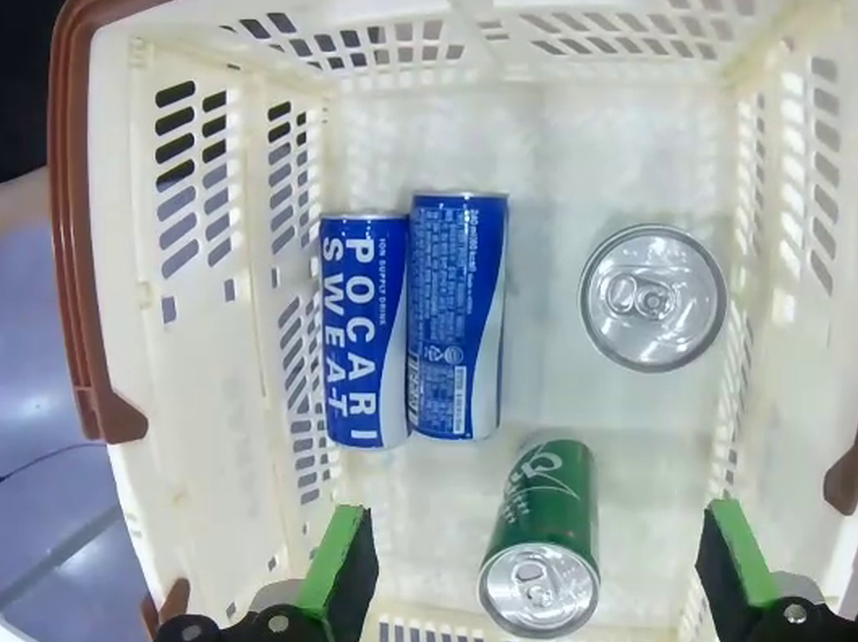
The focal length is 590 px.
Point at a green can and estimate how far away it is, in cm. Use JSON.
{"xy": [544, 534], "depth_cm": 24.2}
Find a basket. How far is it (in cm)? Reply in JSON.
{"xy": [496, 49], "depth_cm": 24.0}
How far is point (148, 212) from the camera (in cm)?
18.8
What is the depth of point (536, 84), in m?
0.298
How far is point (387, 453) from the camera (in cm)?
37.6
